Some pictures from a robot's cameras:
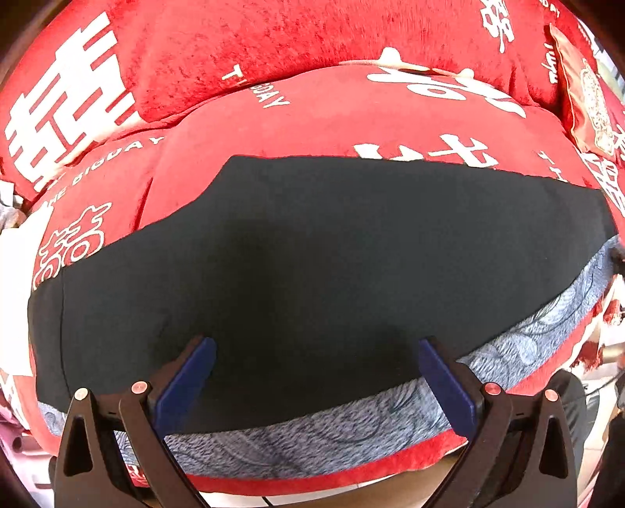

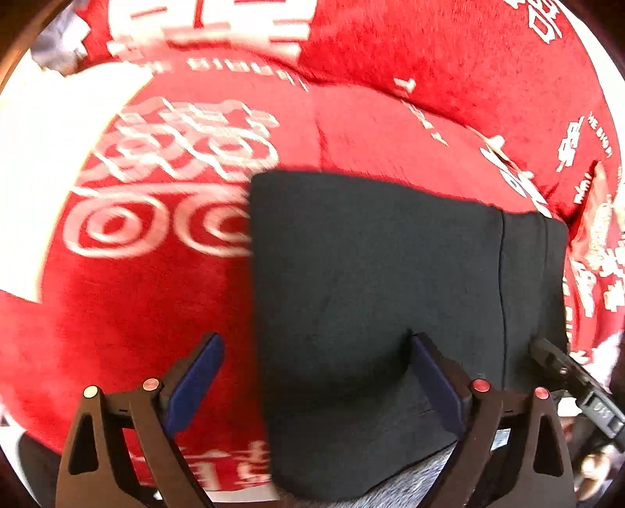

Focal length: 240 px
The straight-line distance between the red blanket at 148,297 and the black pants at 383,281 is 13.6 centimeters.
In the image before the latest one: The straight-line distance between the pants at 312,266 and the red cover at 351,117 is 19.6 centimeters.
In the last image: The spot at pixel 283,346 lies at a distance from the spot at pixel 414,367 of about 6.4 centimeters.
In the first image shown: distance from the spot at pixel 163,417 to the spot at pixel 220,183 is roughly 14.8 centimeters
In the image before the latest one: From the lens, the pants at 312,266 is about 13.4 centimeters away.
